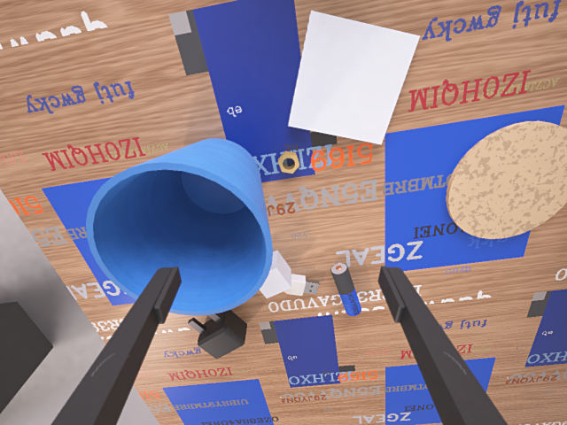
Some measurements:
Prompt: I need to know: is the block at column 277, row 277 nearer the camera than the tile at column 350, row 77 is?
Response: no

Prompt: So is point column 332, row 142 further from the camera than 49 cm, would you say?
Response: no

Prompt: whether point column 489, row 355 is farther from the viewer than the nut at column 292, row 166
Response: yes

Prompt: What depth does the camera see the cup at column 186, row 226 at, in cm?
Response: Somewhere near 19.7 cm.

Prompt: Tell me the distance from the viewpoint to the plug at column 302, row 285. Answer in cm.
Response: Somewhere near 24.6 cm.

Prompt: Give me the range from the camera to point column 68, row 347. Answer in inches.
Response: Looks like 65.2 in.

